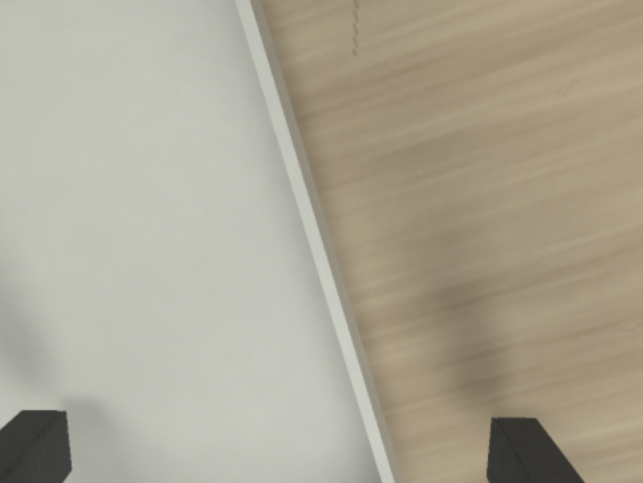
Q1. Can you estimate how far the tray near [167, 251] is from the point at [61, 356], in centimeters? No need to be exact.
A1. Approximately 4 centimeters.

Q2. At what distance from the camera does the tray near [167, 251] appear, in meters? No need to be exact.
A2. Roughly 0.12 meters.

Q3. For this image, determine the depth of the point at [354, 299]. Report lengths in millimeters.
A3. 125 millimeters.

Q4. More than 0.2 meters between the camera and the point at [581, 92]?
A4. no

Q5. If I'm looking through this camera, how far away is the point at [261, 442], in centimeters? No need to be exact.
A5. It's about 13 centimeters away.

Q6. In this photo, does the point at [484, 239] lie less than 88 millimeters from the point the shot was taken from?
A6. no

